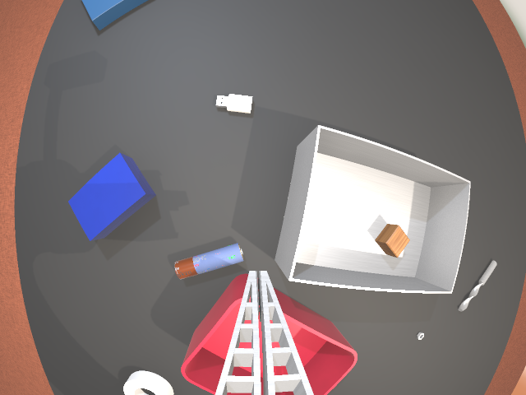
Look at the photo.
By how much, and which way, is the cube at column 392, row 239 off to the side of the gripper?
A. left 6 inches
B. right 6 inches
B.

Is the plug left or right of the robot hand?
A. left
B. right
A.

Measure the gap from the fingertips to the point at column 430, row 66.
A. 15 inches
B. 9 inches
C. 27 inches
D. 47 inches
A.

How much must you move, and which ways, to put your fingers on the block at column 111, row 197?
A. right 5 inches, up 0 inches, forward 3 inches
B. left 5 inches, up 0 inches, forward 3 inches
B.

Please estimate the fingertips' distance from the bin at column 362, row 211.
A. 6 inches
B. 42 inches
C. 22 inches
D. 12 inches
A.

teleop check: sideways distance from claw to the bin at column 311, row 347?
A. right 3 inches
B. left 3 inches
A.

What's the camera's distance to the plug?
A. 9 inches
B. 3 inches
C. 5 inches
A.

